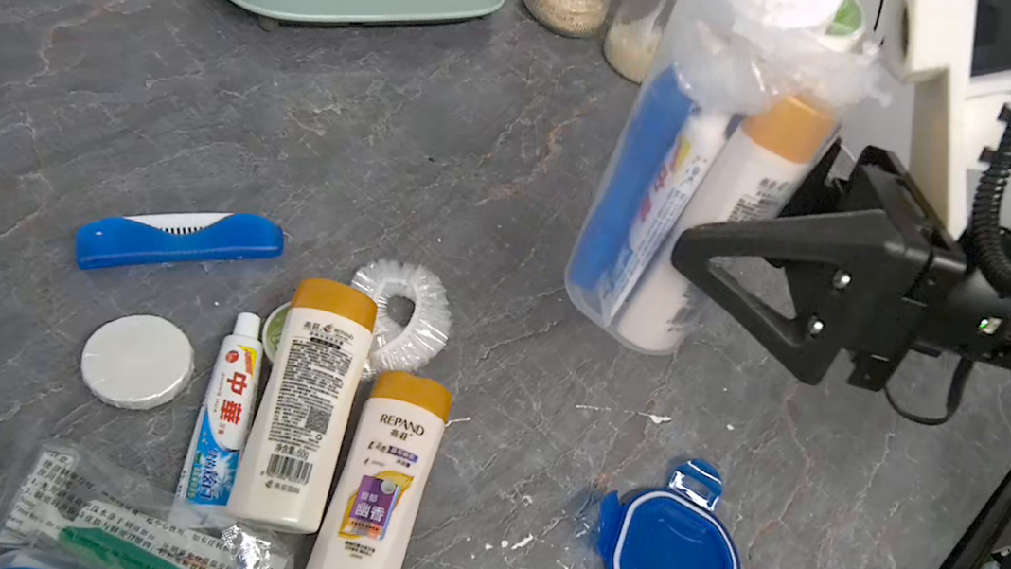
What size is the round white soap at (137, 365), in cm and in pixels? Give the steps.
Physical size: about 4.7 cm
Opposite edges: (137, 314), (137, 410)
Size in pixels = 410 - 314 = 96 px
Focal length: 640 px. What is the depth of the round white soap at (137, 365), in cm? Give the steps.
Depth = focal length * physical size / size in pixels = 640 * 4.7 / 96 = 31.3 cm
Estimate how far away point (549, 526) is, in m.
0.355
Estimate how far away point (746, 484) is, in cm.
41.9
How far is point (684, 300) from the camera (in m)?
0.278
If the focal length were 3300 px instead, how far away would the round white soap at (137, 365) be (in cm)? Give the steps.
Depth = focal length * physical size / size in pixels = 3300 * 4.7 / 96 = 161.6 cm
